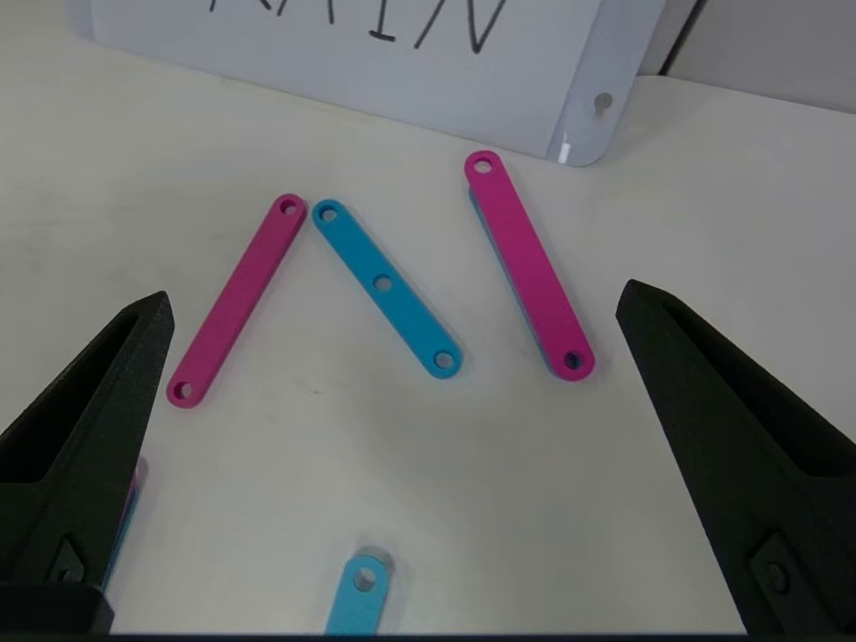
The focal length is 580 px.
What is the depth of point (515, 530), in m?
0.256
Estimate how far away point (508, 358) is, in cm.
28.2
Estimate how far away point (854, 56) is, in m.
0.279
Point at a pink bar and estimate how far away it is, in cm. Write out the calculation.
Position in the image: (214, 340)
Endpoints: (177, 405), (296, 196)
Size in the image = sqrt((296 - 177)**2 + (405 - 196)**2) = 241 px
Actual size ~ 12.8 cm
Distance = focal length * actual size / size in the image = 580 * 12.8 / 241 = 30.8 cm
